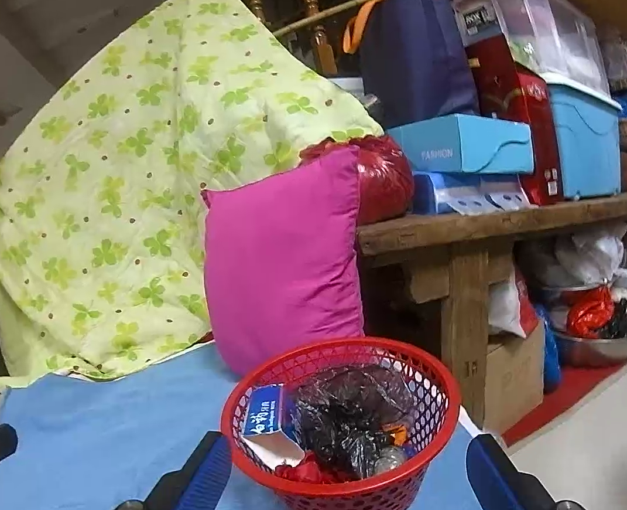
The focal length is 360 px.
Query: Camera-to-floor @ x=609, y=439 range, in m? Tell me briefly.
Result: Looks like 0.685 meters.
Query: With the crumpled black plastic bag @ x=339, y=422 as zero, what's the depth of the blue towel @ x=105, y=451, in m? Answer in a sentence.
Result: It's 0.215 meters deeper.
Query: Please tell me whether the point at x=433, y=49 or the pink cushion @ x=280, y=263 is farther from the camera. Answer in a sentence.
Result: The point at x=433, y=49, it's more distant.
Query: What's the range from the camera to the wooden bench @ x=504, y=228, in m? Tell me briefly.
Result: 0.622 meters, roughly.
